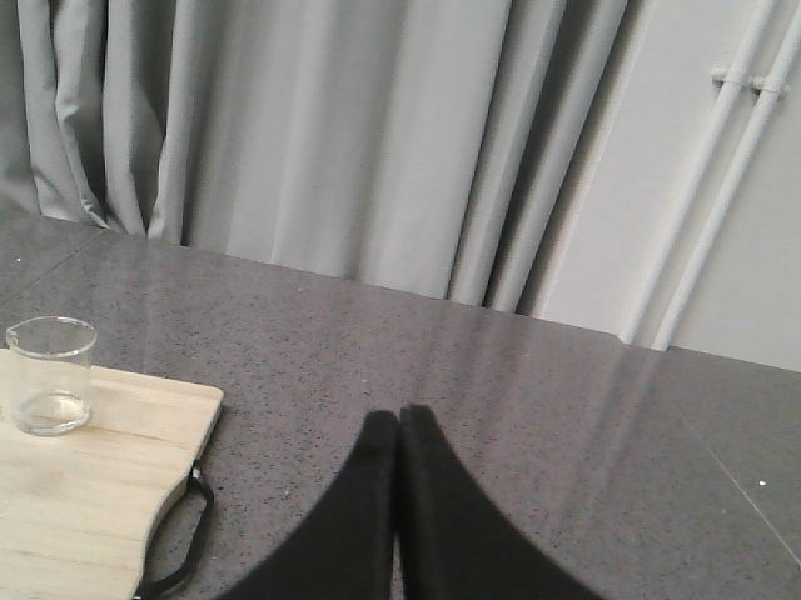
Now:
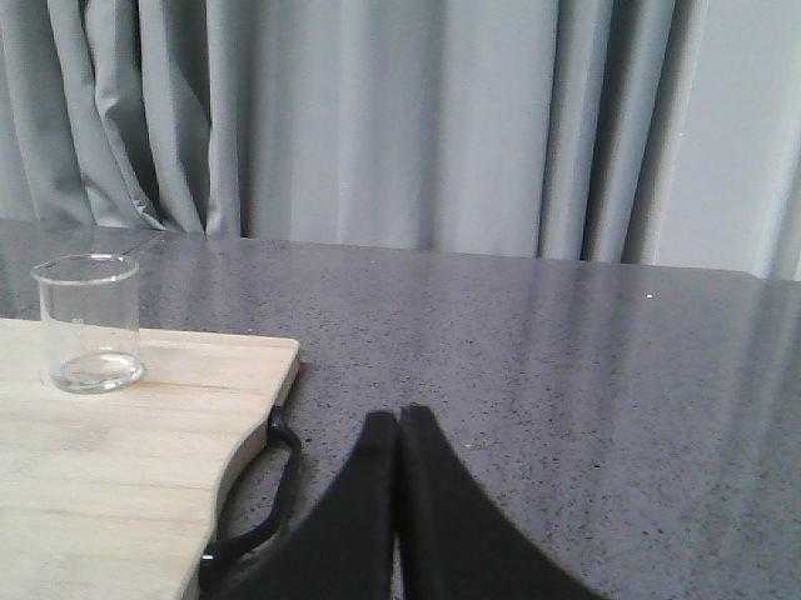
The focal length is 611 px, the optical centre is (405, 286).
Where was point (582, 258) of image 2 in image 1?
[483, 304]
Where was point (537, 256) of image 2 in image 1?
[446, 299]
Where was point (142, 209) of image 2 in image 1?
[88, 208]
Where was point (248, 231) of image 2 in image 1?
[188, 241]
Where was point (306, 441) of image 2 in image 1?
[218, 490]
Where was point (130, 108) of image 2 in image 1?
[89, 117]
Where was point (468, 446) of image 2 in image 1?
hidden
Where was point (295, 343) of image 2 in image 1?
[220, 392]
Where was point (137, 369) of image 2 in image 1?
[84, 414]
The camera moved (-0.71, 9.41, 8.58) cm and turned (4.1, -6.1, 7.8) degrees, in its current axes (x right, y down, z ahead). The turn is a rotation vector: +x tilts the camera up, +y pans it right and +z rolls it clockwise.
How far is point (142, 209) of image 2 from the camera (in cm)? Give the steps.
Same point in image 1: (88, 208)
Lens distortion: small
Corrected for the turn = (88, 208) rotated by (-4.1, 6.1, -7.8) degrees = (163, 292)
Parallax in y = 292 - 209 = 83 px
Pixels from centre = 292 - 286 = 6 px
Depth = (focal length * move down - pixels from centre * move ahead) / parallax = (611 * 9.41 - 6 * 8.58) / 83 = (5749.51 - 51.48) / 83 = 5698.03 / 83 = 68.7 cm
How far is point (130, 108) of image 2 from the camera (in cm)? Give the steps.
Same point in image 1: (89, 117)
Lens distortion: small
Corrected for the turn = (89, 117) rotated by (-4.1, 6.1, -7.8) degrees = (156, 207)
Parallax in y = 207 - 108 = 99 px
Pixels from centre = 207 - 286 = -79 px
Depth = (focal length * move down - pixels from centre * move ahead) / parallax = (611 * 9.41 - (-79) * 8.58) / 99 = (5749.51 - (-677.82)) / 99 = 6427.33 / 99 = 64.9 cm
